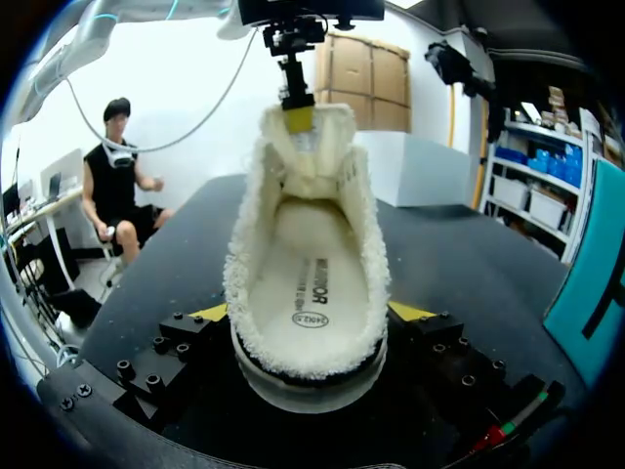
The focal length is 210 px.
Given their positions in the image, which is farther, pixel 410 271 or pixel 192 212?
pixel 192 212

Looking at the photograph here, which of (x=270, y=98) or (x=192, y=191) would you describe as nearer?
(x=270, y=98)

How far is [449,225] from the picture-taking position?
303 millimetres

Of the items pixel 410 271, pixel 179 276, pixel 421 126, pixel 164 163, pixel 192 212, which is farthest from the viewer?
pixel 421 126

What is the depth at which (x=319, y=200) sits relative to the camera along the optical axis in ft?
0.546

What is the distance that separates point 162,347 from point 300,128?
0.462 feet

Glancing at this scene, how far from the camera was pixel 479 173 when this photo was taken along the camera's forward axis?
144.3cm

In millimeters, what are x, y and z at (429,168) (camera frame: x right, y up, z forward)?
(238, 129, 365)

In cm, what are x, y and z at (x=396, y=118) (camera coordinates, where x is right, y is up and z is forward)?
(67.5, 91.3, 140.5)

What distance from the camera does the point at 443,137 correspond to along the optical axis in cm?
164.6

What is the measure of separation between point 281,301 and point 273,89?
62.15 inches

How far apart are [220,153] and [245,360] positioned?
155.6 cm

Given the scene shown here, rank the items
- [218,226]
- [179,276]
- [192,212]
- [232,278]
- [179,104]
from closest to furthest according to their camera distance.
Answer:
[232,278], [179,276], [218,226], [192,212], [179,104]

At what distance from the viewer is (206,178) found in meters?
1.377

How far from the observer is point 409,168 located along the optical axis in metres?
0.346

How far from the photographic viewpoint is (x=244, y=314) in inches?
2.66

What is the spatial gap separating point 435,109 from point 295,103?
7.109 feet

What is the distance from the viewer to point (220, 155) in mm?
1338

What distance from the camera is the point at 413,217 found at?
1.070 ft

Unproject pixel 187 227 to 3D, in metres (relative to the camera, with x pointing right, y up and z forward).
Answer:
(-0.173, 0.006, 0.248)

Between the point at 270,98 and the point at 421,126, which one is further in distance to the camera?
the point at 421,126

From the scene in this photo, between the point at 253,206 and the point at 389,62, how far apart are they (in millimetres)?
1894

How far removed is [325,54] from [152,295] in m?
1.659
